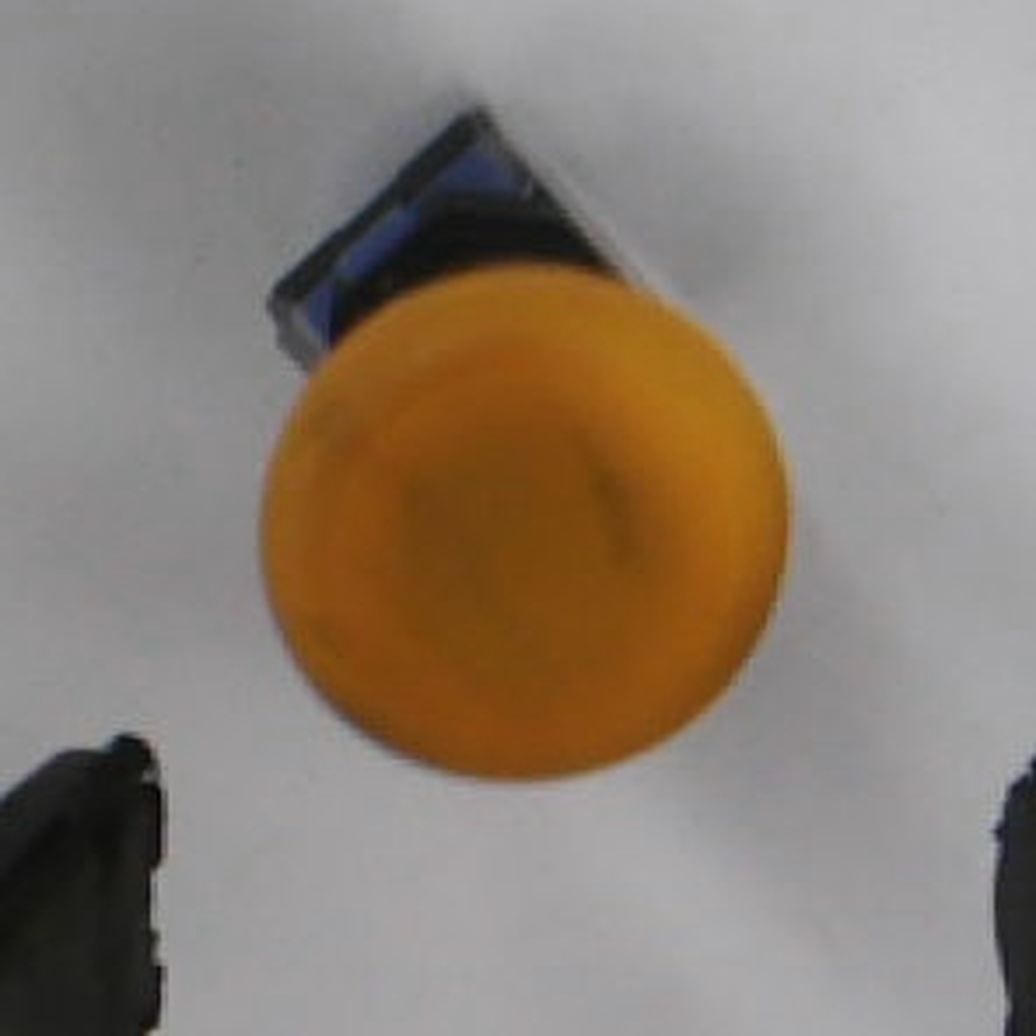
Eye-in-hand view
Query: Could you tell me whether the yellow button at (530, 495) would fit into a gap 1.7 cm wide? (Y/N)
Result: N
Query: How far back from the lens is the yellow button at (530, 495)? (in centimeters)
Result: 12.0
